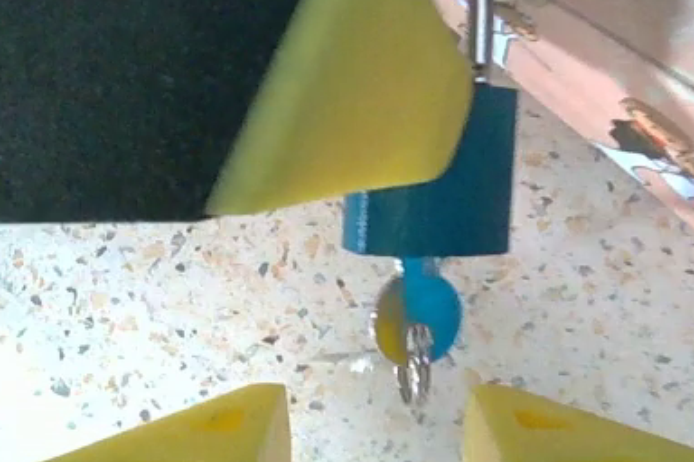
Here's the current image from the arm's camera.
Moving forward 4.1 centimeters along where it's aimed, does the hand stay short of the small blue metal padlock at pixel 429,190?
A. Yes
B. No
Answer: B
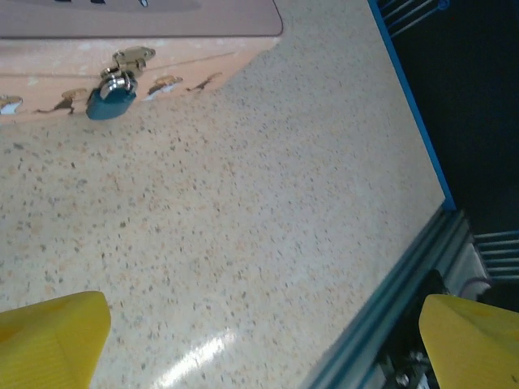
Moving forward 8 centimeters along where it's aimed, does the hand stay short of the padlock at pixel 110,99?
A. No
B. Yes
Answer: B
